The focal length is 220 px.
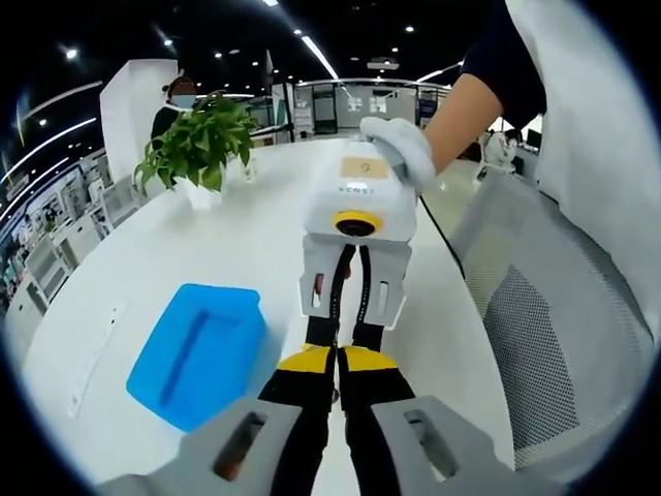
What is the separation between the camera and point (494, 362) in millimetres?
172

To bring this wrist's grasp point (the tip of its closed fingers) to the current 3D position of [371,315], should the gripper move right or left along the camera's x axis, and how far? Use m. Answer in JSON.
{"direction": "right", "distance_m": 0.023}

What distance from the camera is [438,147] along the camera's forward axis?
199mm

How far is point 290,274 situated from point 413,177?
24.7 centimetres

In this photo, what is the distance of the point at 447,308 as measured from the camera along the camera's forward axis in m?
0.248

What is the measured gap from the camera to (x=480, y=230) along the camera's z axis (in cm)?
30.3

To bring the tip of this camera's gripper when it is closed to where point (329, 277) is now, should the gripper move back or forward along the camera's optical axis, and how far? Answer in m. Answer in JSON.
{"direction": "forward", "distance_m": 0.051}

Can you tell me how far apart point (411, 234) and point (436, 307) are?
0.164 m

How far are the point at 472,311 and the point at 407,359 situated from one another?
11.5 centimetres

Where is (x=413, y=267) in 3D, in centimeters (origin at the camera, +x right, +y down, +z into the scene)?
(12.1, 2.8, 32.0)

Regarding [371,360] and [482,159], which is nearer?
[371,360]

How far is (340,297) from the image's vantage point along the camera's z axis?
170 mm

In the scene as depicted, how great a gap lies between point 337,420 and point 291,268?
23.2cm

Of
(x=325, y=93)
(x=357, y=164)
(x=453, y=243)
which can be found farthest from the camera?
(x=325, y=93)

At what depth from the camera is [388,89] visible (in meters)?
4.494

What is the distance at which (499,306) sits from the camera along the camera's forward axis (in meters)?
0.232

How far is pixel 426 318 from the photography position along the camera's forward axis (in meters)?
0.241

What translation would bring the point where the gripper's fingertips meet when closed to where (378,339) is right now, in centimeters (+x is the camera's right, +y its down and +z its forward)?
(2.8, 0.8, 3.2)

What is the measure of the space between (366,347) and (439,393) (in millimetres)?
107

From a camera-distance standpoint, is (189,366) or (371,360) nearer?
(371,360)

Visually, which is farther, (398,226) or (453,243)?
(453,243)

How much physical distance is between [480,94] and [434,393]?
332 mm

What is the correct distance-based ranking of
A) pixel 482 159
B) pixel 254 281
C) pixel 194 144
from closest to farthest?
pixel 254 281
pixel 194 144
pixel 482 159

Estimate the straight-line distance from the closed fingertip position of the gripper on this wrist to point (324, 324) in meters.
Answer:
0.044

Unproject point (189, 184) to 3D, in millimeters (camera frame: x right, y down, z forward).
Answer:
(-433, -191, 524)

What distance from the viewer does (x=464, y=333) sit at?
213mm

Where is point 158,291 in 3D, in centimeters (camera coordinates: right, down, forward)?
(-31.9, 7.8, 29.3)
